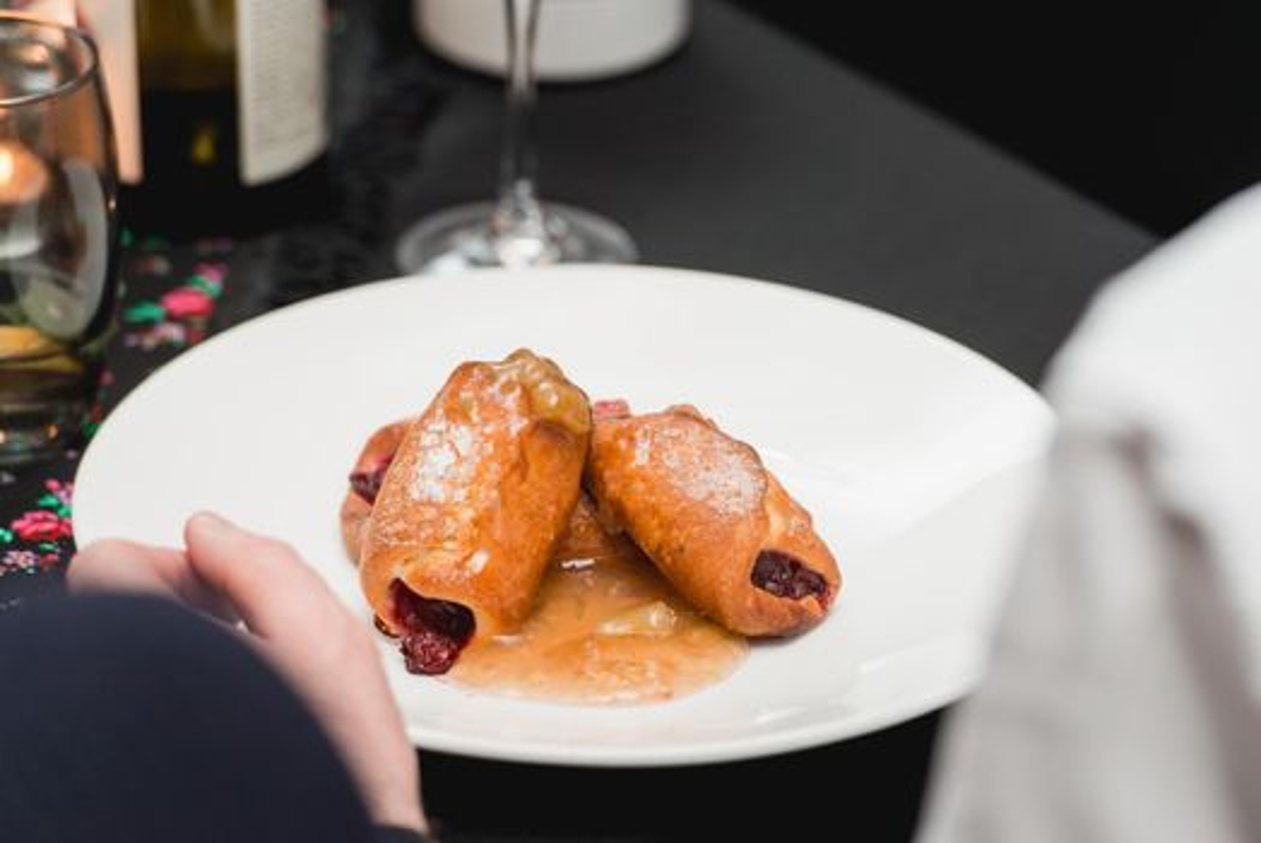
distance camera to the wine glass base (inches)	45.4
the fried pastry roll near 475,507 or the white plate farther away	white plate
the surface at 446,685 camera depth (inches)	34.3
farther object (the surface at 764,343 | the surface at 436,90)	surface at 436,90
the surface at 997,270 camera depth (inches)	45.6
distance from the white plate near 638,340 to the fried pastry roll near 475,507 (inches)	6.2
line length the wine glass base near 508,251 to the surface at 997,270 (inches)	6.5
